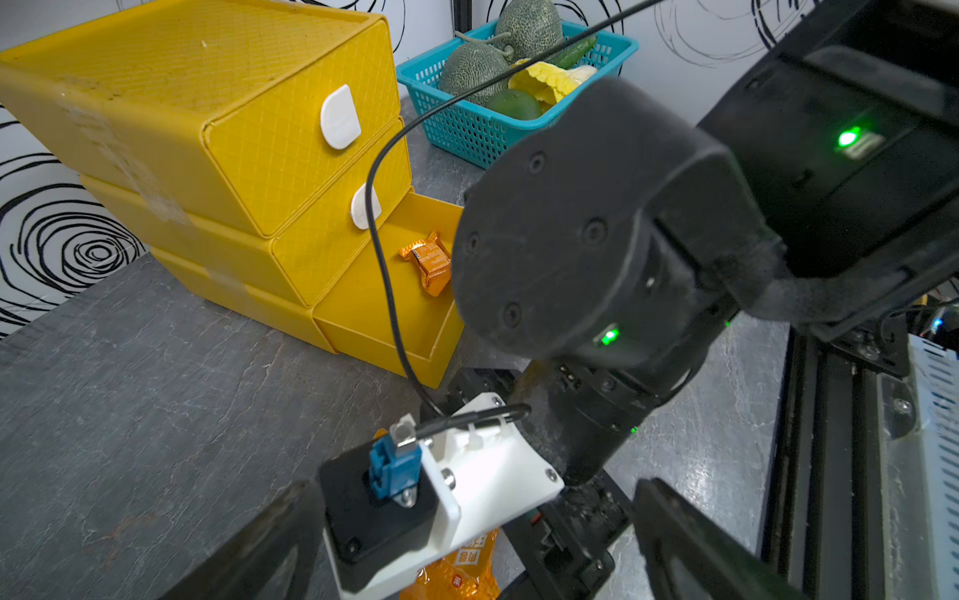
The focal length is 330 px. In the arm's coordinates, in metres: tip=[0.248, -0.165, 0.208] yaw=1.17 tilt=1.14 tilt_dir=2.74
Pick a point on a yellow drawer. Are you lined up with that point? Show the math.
Yellow drawer: at (171, 96)
Spot straight below the gripper: (477, 512)
Offset right in the picture ≈ -0.179 m
Offset up in the picture ≈ 0.191 m
Picture right, in the arm's axes = (cos(yaw), sin(yaw)) = (cos(1.17), sin(1.17)) = (0.390, 0.921)
Picture up, in the arm's axes = (-sin(yaw), cos(yaw)) = (-0.921, 0.390)
Move = offset right × picture right + offset up × picture up = -0.179 × (0.390, 0.921) + 0.191 × (-0.921, 0.390) = (-0.246, -0.090) m
Goal = tip + move = (0.248, -0.165) + (-0.246, -0.090) = (0.002, -0.255) m
Length of the move = √((-0.246)² + (-0.090)²) = 0.262 m
Lined up (within 0.02 m)? 0.262 ≥ 0.02, so no
